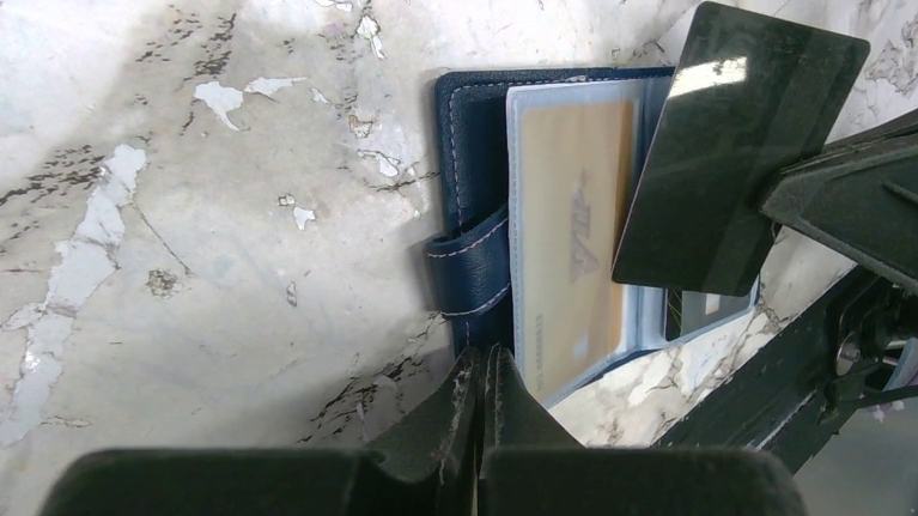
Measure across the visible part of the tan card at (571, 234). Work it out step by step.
True span ~ 8.6 cm
Edges: (565, 385), (577, 104)
Apparent span = sqrt((577 - 565)**2 + (385 - 104)**2) = 281 px
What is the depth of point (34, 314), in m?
0.093
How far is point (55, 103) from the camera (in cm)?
8.7
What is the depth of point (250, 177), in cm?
10.8
